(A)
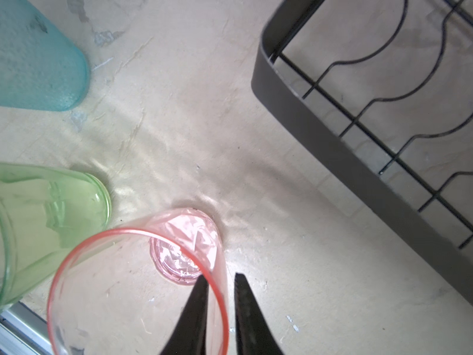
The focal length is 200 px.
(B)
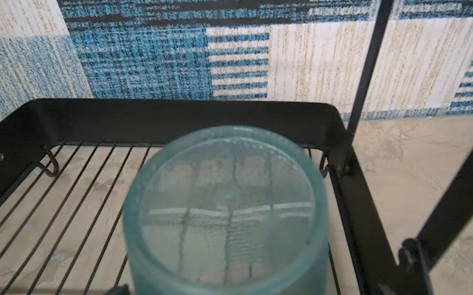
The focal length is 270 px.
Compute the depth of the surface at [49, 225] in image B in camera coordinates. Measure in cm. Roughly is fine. 24 centimetres
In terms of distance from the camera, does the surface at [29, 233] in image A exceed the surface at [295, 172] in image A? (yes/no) No
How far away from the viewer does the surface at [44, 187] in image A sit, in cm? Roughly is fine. 11 centimetres
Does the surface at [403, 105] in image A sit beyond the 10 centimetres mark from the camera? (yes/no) Yes
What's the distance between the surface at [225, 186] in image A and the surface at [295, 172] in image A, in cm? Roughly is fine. 6 centimetres
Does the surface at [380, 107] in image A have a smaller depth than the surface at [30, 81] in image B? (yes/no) Yes
